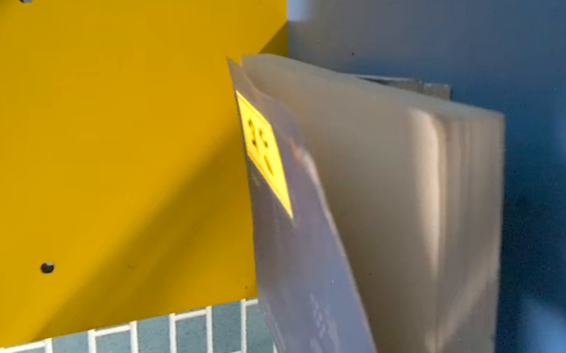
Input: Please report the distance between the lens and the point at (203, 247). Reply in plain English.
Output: The scene depth at the point at (203, 247) is 313mm.
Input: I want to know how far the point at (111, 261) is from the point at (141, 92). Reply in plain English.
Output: The vector from the point at (111, 261) to the point at (141, 92) has a length of 87mm.
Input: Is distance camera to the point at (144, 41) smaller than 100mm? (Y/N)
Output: N
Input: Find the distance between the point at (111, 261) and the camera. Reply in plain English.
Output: As far as I can tell, the point at (111, 261) is 303mm from the camera.
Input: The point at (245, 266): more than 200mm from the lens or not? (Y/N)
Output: Y
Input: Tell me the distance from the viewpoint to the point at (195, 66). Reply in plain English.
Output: The z-distance from the camera to the point at (195, 66) is 293mm.
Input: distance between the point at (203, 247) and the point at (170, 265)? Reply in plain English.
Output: The real-world distance between the point at (203, 247) and the point at (170, 265) is approximately 19mm.
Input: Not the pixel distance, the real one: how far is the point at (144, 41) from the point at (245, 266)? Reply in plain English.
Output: Going straight from the point at (144, 41) to the point at (245, 266) covers 135mm.
